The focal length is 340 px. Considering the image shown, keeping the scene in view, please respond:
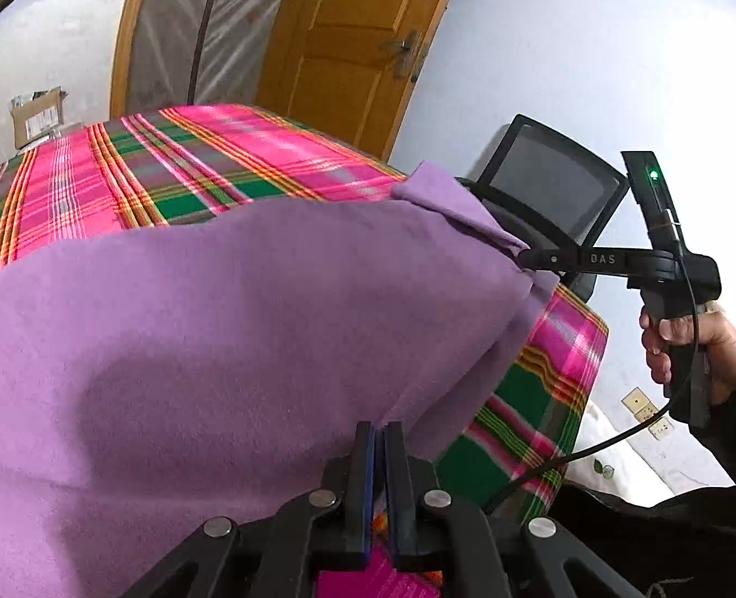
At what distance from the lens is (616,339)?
952 mm

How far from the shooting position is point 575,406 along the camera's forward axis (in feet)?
0.605

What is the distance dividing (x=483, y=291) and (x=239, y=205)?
20.2 cm

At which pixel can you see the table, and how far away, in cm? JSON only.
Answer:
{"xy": [175, 167], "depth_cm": 29.4}

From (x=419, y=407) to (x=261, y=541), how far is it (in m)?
0.099

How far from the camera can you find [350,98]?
1115 mm

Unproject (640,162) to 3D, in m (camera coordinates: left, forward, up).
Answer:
(-0.197, 0.173, 0.110)

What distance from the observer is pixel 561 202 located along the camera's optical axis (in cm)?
91.9

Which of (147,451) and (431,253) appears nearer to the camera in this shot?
(147,451)

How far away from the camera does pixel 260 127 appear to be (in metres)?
0.459

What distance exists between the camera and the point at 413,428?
14.0cm

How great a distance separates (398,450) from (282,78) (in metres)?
1.781

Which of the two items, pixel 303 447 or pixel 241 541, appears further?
pixel 303 447

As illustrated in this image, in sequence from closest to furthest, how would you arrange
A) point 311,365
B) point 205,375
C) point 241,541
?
point 241,541 → point 205,375 → point 311,365

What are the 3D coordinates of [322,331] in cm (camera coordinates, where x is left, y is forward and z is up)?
(2.1, 15.4, -1.5)

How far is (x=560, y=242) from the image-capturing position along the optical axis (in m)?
0.952

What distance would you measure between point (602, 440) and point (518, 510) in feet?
1.605

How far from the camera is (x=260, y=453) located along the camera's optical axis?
0.347 ft
